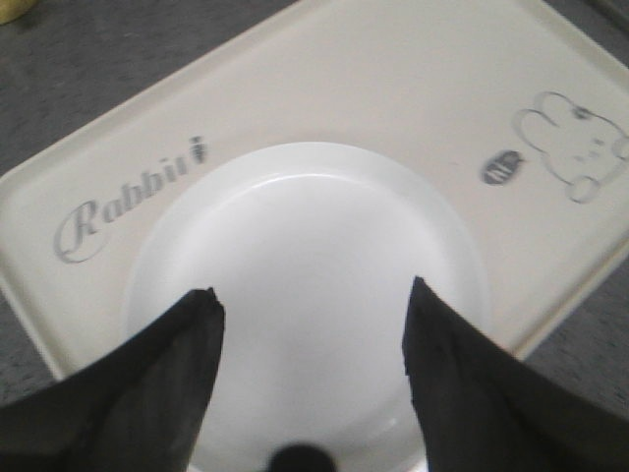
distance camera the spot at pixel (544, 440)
64mm
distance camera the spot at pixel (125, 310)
240mm
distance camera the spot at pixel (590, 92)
331mm
